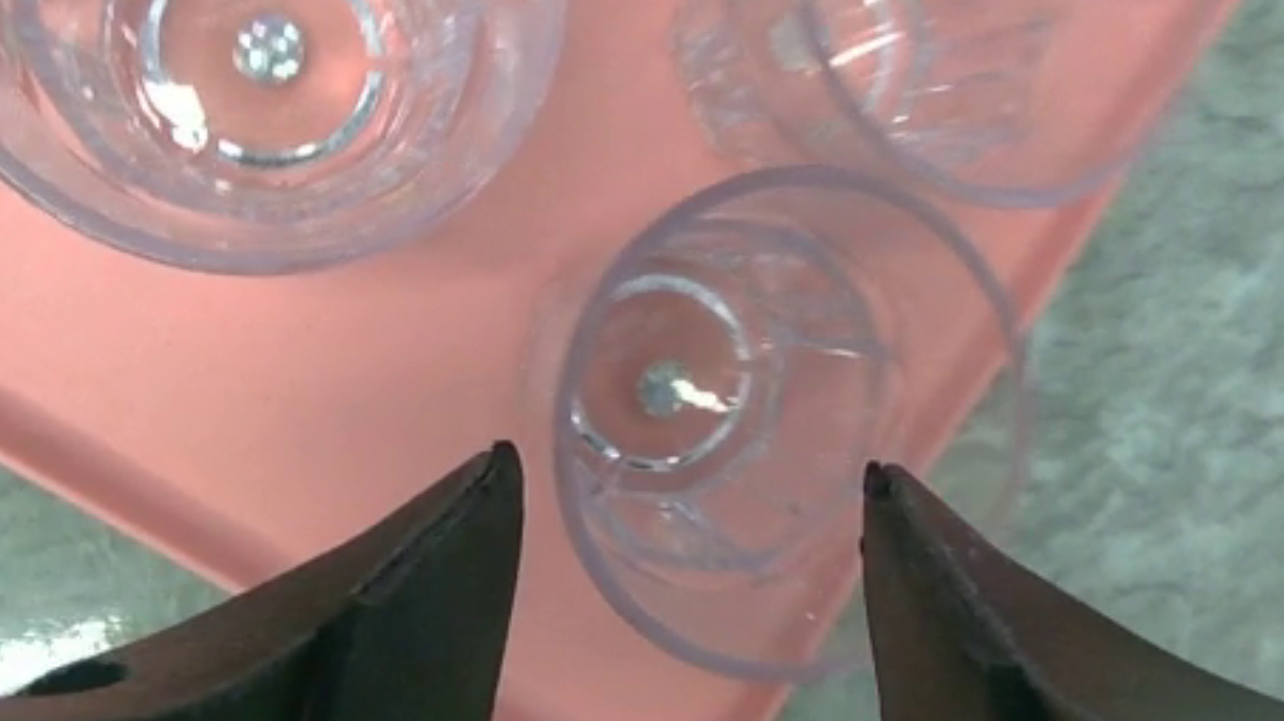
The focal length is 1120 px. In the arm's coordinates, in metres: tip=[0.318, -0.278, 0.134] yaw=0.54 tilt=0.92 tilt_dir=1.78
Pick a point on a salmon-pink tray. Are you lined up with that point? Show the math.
Salmon-pink tray: pixel (237, 421)
Where the gripper would land, going straight down: (517, 413)
Gap right in the image ≈ -0.059 m
Gap up in the image ≈ -0.001 m
Image right, in the arm's axes = (cos(yaw), sin(yaw)) = (cos(0.54), sin(0.54)) = (0.858, 0.514)
Image up, in the arm's axes = (-sin(yaw), cos(yaw)) = (-0.514, 0.858)
Move = gap right · image right + gap up · image up = -0.059 · (0.858, 0.514) + (-0.001) · (-0.514, 0.858) = (-0.050, -0.031) m
Goal = tip + move = (0.318, -0.278) + (-0.050, -0.031) = (0.268, -0.309) m
Distance to move = √((-0.050)² + (-0.031)²) = 0.059 m
Lined up (within 0.02 m)? 0.059 ≥ 0.02, so no
